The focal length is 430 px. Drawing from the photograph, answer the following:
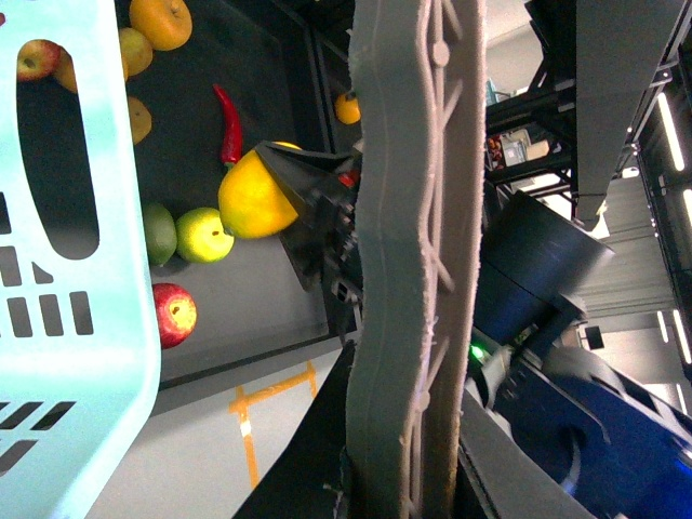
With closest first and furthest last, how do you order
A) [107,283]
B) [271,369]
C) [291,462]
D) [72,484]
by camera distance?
[291,462]
[72,484]
[107,283]
[271,369]

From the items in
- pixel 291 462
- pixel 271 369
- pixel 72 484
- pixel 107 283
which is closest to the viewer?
pixel 291 462

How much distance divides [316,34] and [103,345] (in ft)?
3.087

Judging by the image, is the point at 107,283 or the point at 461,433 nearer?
the point at 461,433

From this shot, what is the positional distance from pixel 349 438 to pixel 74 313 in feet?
0.694

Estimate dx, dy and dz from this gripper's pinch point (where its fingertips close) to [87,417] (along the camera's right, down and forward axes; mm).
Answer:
(-129, 50, 96)

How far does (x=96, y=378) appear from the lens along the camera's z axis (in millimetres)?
220

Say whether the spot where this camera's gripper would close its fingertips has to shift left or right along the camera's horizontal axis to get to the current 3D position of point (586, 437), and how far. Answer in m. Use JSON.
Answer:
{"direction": "right", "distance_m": 0.100}

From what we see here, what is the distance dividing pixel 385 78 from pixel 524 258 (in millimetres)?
162

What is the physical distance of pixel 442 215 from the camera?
66 millimetres

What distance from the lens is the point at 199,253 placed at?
58.6 centimetres

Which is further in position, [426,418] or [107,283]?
[107,283]

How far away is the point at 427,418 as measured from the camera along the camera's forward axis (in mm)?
66

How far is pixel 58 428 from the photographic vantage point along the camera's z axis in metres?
0.190

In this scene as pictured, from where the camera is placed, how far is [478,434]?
6.9cm

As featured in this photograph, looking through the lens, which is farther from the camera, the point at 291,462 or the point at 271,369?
the point at 271,369

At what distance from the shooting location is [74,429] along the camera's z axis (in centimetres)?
19.1

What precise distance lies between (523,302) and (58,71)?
509 millimetres

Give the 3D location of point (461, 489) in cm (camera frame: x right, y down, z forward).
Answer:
(1.7, 3.4, 6.5)

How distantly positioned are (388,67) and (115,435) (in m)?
0.199

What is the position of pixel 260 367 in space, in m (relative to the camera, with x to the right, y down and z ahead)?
(-0.132, 0.158, 0.664)

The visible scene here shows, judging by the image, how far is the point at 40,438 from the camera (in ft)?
0.613

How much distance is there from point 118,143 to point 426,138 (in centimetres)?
18.6

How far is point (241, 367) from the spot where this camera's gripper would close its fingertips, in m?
0.566

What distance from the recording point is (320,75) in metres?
0.950

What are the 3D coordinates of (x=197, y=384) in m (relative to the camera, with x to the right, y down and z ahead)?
(-0.192, 0.155, 0.556)

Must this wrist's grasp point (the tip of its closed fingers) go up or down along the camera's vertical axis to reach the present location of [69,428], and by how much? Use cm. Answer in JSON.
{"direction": "down", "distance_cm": 5.2}
